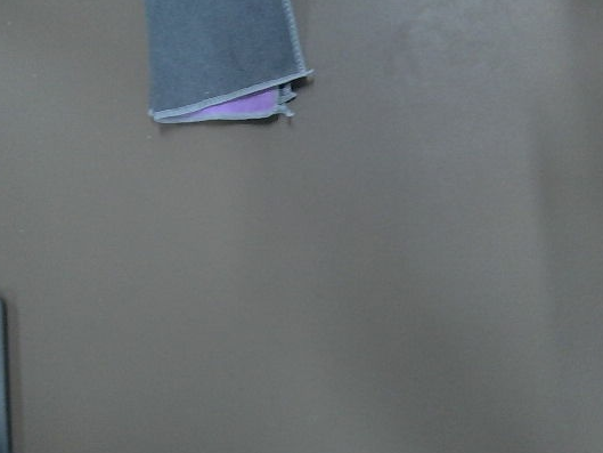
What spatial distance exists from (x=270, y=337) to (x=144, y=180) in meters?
0.17

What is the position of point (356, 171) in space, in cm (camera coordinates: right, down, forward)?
(4.2, -4.2, 40.5)

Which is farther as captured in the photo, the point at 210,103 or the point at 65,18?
the point at 65,18

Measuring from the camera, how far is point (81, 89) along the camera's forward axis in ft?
1.56

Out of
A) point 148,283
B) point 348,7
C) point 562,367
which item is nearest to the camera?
point 562,367

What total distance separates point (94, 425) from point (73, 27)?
357mm

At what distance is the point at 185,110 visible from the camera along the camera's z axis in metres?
0.44

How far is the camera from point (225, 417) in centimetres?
43.5

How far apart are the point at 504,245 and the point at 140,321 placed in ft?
0.99

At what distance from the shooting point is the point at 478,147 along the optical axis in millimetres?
381

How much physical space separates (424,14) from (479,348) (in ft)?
0.81

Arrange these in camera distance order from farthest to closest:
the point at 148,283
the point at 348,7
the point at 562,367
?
1. the point at 148,283
2. the point at 348,7
3. the point at 562,367

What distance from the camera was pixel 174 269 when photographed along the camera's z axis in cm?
44.8

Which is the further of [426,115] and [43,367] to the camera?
[43,367]

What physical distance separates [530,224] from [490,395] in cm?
12.5

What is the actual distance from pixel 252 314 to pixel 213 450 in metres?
0.12

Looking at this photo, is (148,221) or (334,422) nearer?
(334,422)

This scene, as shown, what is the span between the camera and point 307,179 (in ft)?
1.36

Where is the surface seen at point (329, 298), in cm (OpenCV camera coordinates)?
(2.2, 5.6, 41.0)

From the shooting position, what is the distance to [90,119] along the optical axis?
47.3 centimetres

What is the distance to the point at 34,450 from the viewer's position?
1.582 feet

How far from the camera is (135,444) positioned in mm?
457

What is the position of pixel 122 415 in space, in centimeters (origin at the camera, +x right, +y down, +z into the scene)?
(-15.7, 16.6, 46.0)
